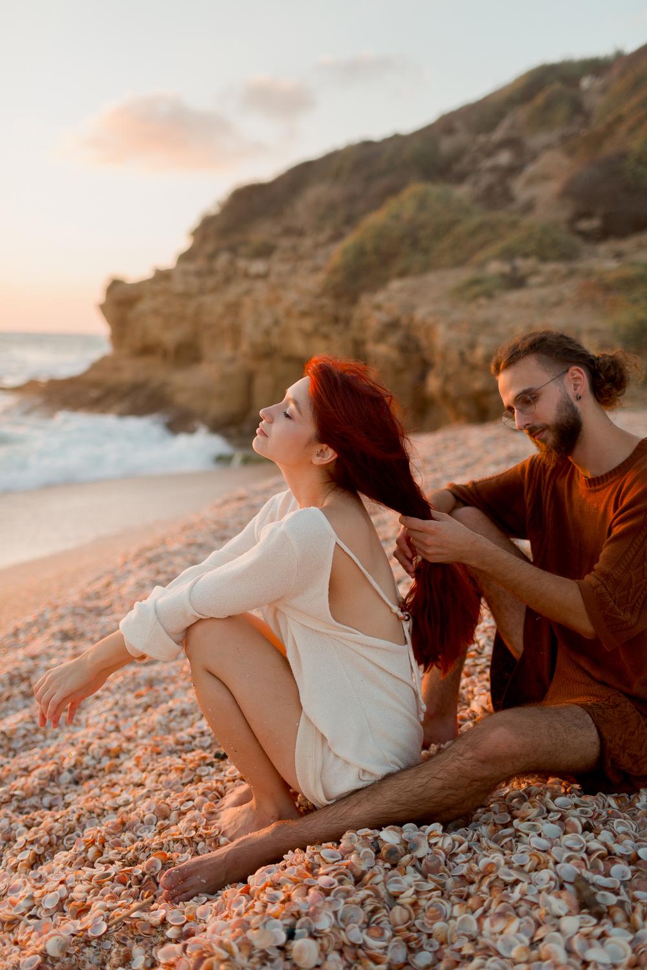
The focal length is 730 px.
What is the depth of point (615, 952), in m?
1.725
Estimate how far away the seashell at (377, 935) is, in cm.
184.7
